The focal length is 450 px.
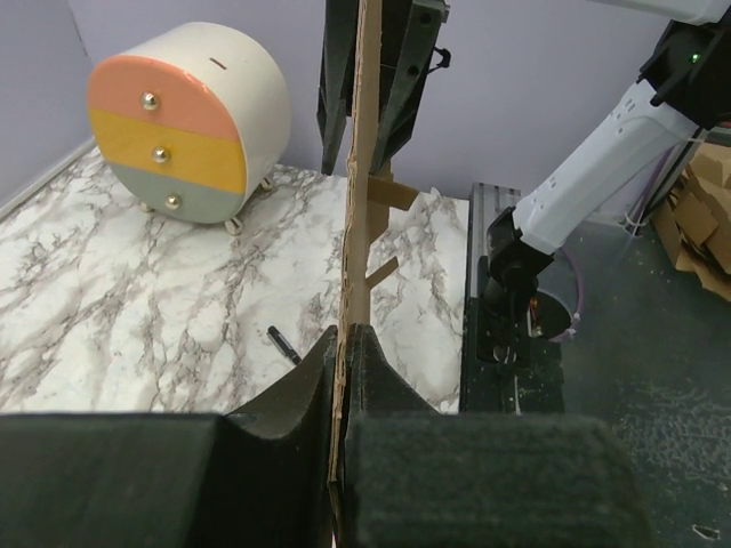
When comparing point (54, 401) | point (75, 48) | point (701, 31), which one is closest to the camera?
point (701, 31)

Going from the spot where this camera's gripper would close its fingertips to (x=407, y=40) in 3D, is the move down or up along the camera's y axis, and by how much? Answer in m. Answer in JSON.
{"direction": "up", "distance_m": 0.177}

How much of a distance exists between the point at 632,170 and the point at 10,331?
0.73 m

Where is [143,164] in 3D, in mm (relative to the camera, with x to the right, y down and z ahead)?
(-320, -163, 628)

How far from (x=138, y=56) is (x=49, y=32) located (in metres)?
0.35

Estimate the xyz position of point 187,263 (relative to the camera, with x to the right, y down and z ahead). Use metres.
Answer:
(-0.265, -0.025, 0.650)

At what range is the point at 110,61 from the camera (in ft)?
1.76

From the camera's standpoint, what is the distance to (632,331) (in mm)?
646

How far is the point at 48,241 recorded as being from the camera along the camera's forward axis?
25.69 inches

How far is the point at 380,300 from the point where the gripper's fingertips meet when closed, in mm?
491

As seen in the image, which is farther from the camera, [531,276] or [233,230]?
[233,230]

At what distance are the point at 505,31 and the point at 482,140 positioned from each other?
7.14 inches

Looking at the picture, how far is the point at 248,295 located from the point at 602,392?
0.48 metres

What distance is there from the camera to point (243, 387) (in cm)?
52.4

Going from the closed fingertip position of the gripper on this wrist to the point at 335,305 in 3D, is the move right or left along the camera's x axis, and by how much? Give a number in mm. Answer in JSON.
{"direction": "left", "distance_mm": 41}

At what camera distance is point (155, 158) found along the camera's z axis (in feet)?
1.97

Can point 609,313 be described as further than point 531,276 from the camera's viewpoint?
Yes

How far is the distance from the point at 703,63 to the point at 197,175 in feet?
1.87

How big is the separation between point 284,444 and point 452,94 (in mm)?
790

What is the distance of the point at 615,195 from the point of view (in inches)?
31.46

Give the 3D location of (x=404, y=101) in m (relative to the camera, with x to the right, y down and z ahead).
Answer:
(0.025, -0.125, 0.312)

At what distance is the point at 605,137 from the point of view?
443 millimetres

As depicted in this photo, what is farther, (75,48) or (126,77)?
(75,48)

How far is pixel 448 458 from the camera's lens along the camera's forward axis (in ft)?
0.10

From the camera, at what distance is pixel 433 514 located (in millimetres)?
29

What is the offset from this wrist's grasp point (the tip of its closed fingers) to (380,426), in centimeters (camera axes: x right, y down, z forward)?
(0.8, -0.8, -11.6)

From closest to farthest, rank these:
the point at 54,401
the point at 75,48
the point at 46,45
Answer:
the point at 54,401 < the point at 46,45 < the point at 75,48
